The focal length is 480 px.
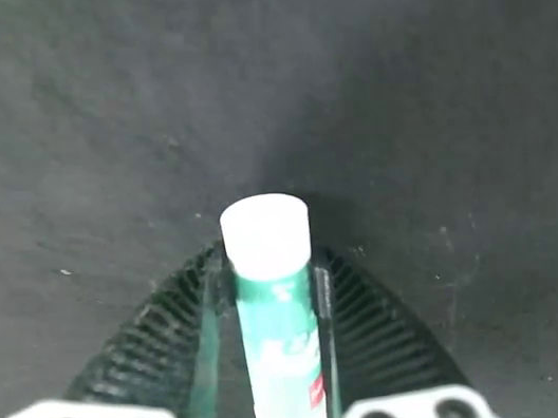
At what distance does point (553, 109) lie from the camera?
102 millimetres

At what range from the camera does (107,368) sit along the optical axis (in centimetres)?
9.3

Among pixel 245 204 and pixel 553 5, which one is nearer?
pixel 553 5

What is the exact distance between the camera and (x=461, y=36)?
0.098m

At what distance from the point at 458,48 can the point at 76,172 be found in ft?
0.333

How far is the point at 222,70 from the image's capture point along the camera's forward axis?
0.364 ft

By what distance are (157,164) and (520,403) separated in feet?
0.455

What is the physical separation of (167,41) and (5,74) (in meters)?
0.044

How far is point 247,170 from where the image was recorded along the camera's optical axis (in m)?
0.123

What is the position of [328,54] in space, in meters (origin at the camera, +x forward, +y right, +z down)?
(0.105, 0.011, -0.034)

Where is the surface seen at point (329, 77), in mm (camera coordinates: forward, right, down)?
(107, 11, -30)

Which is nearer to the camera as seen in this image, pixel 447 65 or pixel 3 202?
pixel 447 65

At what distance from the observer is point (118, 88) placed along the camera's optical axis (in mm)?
118

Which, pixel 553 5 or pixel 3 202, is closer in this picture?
pixel 553 5

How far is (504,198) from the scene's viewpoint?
116 millimetres

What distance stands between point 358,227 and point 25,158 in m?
0.092

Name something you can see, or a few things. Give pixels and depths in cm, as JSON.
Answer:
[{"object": "green-and-white tube", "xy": [275, 359], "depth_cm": 13.2}]

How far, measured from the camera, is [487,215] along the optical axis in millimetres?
120
